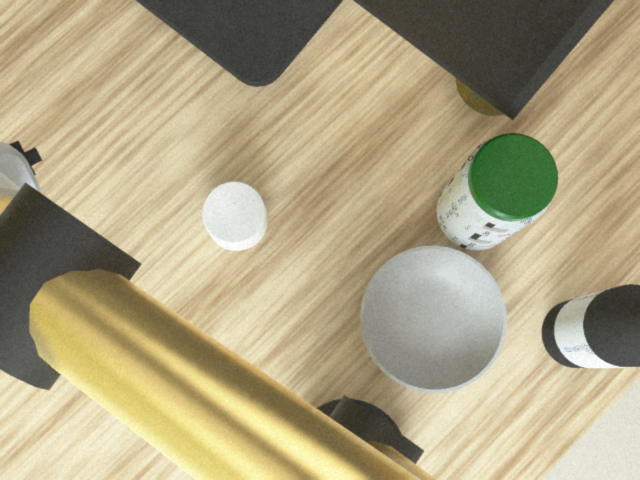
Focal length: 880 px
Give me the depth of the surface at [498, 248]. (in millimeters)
785 mm.
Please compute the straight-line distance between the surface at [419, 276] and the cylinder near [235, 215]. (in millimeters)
170 mm.
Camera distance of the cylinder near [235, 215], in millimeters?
742 mm.
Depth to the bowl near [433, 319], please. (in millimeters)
770 mm.
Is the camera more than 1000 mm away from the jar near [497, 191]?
No.
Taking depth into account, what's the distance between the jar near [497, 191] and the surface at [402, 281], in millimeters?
160 mm.
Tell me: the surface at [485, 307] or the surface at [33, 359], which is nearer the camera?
The surface at [33, 359].
